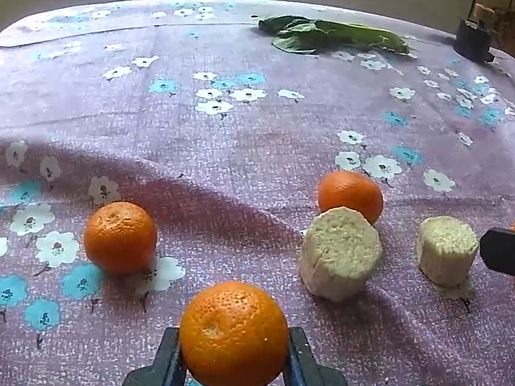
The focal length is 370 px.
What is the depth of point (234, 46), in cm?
35.5
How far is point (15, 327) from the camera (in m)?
0.147
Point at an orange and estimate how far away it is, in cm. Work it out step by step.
Location: (234, 331)
Edge pixels: (179, 337), (288, 337)
Span in the image = 288 - 179 = 109 px
True span ~ 3.3 cm
Distance from the camera = focal length * true span / span in the image = 370 * 3.3 / 109 = 11.2 cm
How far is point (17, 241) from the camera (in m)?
0.179
